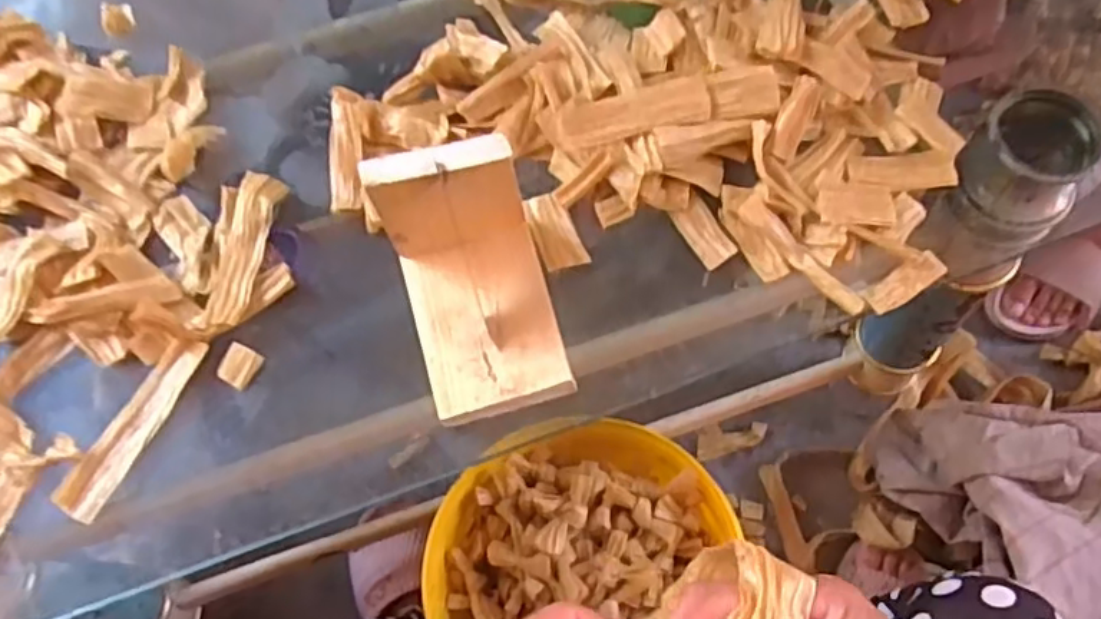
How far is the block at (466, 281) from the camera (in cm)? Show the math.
Opposite edges: (430, 147), (503, 413)
Real size ≈ 14.6 cm
Apparent size = sqrt((503 - 430)^2 + (413 - 147)^2) = 276 px
Focal length ≈ 820 px
Distance = focal length * real size / apparent size = 820 * 14.6 / 276 = 43.4 cm
